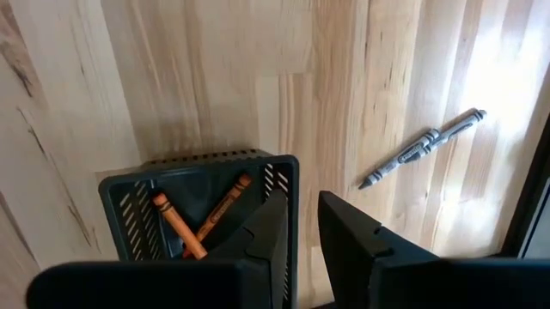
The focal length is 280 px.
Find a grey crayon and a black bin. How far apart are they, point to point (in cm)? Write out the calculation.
Grey crayon: at (430, 136), depth ≈ 26.2 cm
Black bin: at (198, 190), depth ≈ 21.9 cm
Difference across the image ≈ 21.1 cm
Depth difference = 26.2 - 21.9 = 4.3 cm
Straight-line distance = sqrt(difference across the image^2 + depth difference^2) = sqrt(21.1^2 + 4.3^2) = 21.5 cm
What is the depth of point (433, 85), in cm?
24.7
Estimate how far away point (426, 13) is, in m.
0.220
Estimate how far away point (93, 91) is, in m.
0.176
